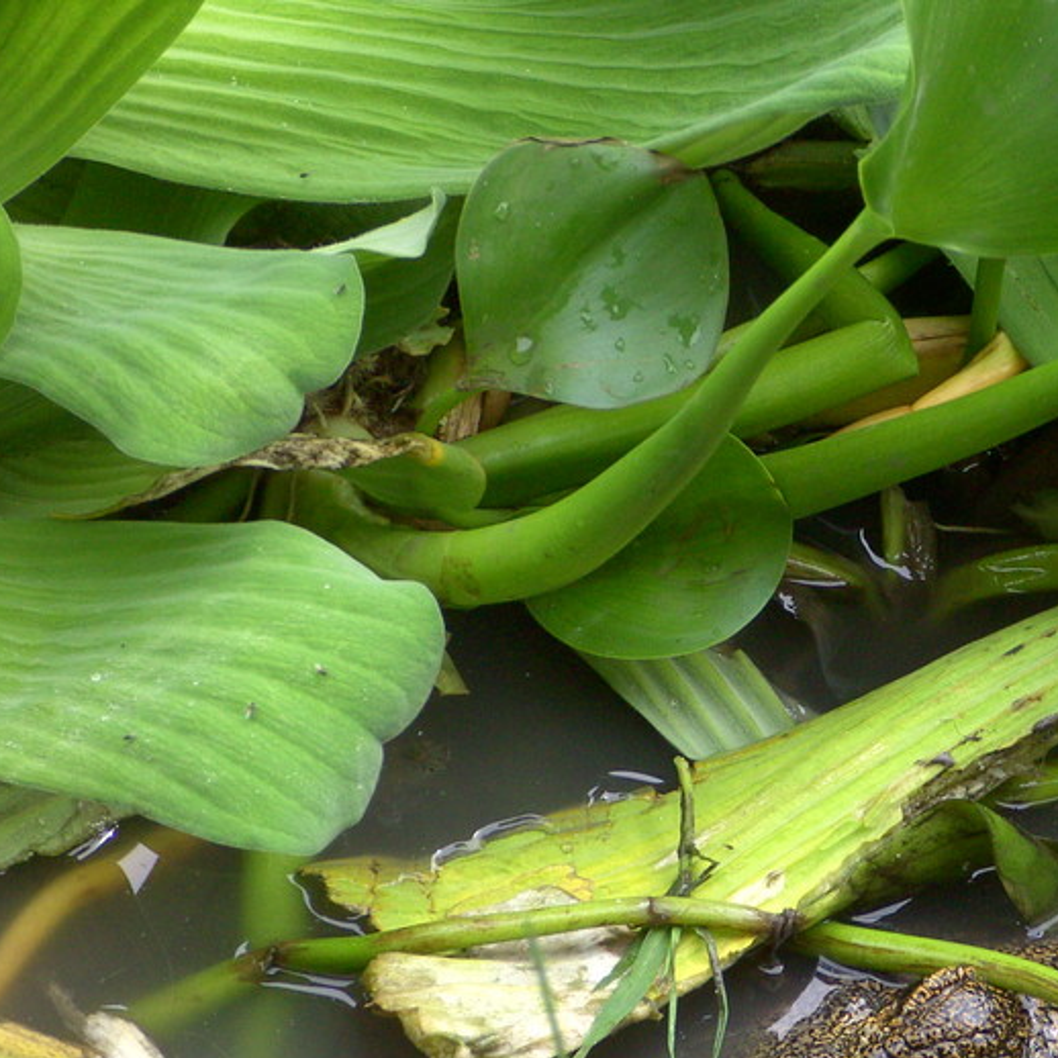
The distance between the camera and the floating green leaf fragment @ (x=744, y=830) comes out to 20.5 inches.
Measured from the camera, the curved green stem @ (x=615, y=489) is 19.8 inches away.
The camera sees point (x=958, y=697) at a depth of 21.2 inches.
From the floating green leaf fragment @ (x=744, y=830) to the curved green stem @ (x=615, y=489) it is 3.1 inches.
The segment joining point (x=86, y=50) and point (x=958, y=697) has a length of 9.0 inches.
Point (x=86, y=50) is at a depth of 19.5 inches.
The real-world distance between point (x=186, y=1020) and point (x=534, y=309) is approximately 6.5 inches.
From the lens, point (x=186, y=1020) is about 19.4 inches away.
